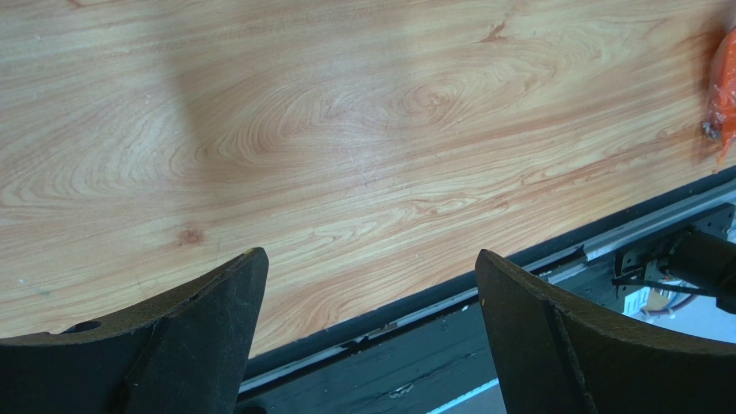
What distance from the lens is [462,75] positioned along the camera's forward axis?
0.919ft

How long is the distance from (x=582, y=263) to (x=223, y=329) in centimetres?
41.6

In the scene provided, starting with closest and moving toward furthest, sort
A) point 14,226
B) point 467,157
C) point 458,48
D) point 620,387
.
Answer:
point 620,387 → point 14,226 → point 458,48 → point 467,157

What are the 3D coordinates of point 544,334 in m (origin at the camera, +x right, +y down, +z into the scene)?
(0.041, 0.030, 0.090)

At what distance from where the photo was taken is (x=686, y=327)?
560 millimetres

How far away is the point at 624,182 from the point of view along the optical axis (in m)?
0.39

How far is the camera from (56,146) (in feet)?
0.67

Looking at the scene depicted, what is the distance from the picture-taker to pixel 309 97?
245 mm

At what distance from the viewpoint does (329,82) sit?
0.808 feet

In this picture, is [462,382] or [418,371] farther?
[462,382]

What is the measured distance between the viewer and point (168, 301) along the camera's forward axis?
3.58 inches

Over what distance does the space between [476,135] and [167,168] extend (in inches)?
8.93

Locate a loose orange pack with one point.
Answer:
(724, 95)

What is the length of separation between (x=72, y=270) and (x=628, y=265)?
53.2cm

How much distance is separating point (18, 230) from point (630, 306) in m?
0.61

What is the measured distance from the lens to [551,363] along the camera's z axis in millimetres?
86

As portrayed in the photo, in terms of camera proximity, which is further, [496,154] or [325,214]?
[496,154]

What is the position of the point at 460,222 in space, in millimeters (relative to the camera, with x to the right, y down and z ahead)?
(77, 10, 330)
